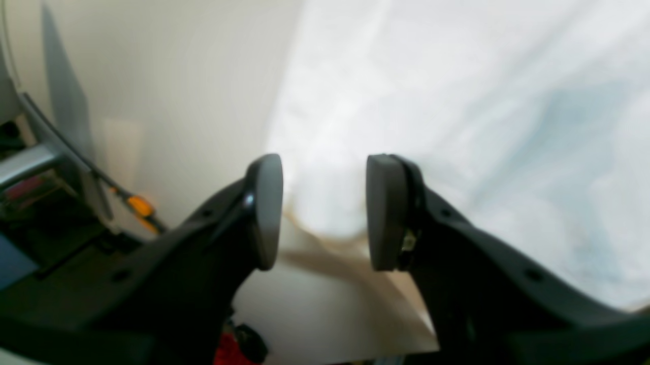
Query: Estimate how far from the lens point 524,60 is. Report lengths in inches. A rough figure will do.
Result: 4 inches
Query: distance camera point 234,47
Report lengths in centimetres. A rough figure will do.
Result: 16 centimetres
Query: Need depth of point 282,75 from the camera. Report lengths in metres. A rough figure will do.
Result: 0.15 metres
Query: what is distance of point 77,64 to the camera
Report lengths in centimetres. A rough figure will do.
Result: 32 centimetres
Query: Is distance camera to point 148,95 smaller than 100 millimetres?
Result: no
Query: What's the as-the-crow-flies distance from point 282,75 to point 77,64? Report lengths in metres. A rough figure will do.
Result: 0.32 metres
